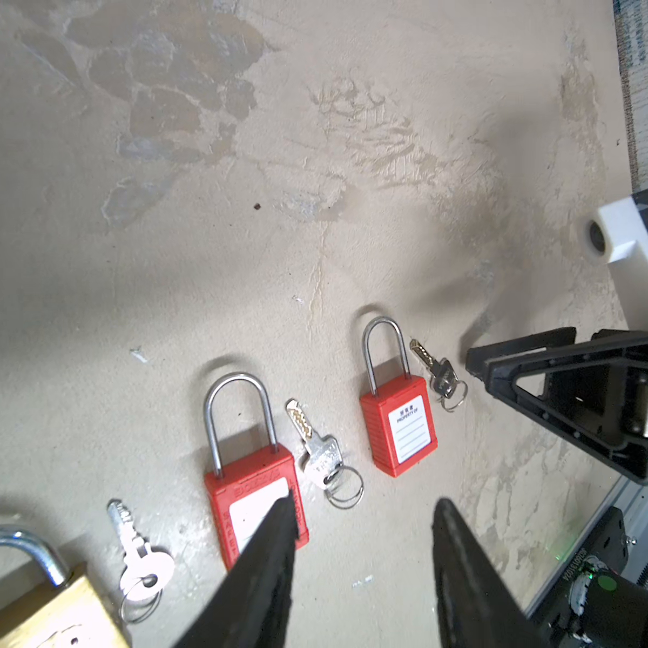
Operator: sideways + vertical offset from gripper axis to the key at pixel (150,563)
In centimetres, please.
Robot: 9.3 cm left, then 7.6 cm down.
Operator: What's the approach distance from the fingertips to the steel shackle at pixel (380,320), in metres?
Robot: 0.141 m.
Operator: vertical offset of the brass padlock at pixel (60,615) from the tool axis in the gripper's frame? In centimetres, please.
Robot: 6.4 cm down.
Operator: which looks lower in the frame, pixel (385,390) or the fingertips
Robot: The fingertips.
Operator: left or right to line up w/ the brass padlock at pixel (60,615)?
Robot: Left.
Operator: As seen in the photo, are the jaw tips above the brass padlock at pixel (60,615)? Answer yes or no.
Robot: Yes.
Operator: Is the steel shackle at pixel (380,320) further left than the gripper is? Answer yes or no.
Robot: No.
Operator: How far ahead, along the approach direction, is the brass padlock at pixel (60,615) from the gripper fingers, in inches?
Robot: 0.5 in.
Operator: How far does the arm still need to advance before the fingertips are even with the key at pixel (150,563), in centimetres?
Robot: 3.6 cm.
